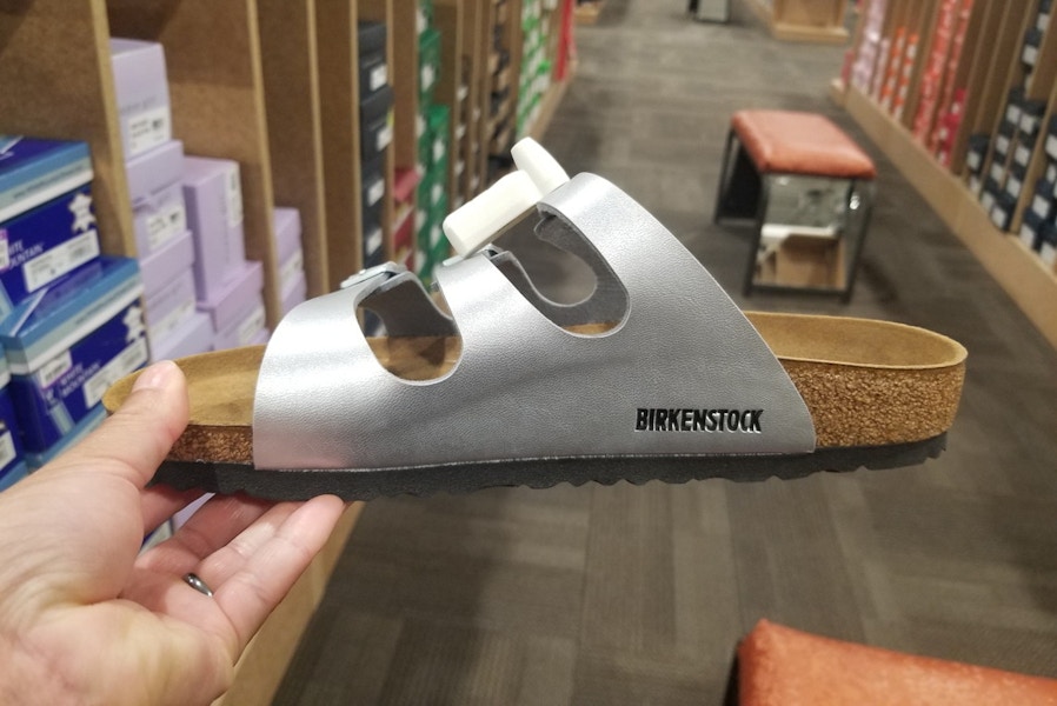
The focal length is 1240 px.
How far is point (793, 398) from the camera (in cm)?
36.6
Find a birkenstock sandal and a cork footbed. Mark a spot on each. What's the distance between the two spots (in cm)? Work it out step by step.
Birkenstock sandal: pixel (557, 372), depth ~ 36.3 cm
Cork footbed: pixel (810, 348), depth ~ 39.7 cm
Offset in the image plane ~ 8.2 cm
Depth offset = 39.7 - 36.3 = 3.4 cm
Total distance = sqrt(offset in the image plane**2 + depth offset**2) = sqrt(8.2**2 + 3.4**2) = 8.9 cm
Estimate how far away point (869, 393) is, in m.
0.366
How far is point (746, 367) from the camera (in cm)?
36.5
